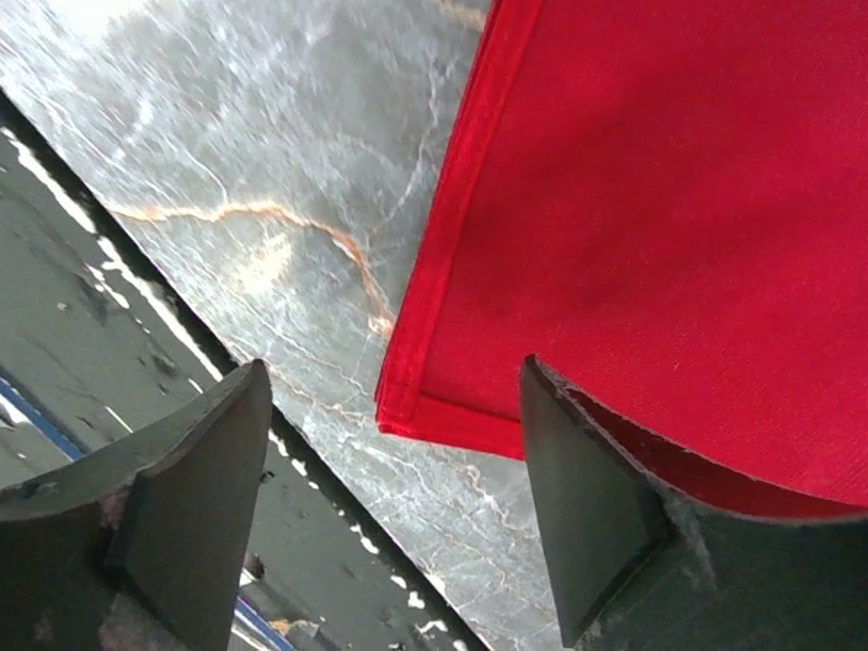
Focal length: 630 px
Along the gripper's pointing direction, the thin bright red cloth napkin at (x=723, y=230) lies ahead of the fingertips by 30 millimeters.
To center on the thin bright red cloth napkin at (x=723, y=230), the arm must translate right.
